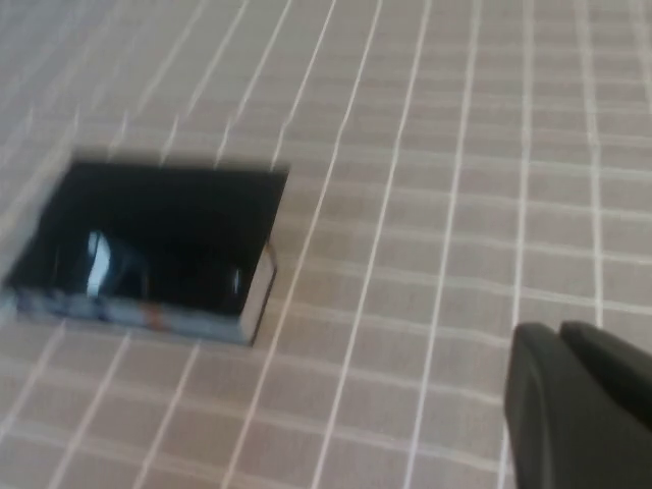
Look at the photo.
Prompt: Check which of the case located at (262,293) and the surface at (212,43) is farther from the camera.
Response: The surface at (212,43)

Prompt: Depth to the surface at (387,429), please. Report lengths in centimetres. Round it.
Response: 36 cm

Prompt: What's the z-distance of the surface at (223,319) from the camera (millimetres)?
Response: 381 mm

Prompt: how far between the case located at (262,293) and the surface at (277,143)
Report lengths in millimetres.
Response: 166 mm

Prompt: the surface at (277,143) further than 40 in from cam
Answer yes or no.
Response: No

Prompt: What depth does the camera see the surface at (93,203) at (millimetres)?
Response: 446 mm

